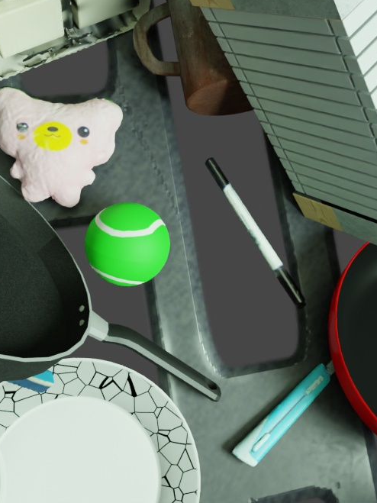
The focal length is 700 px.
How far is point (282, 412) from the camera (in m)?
0.569
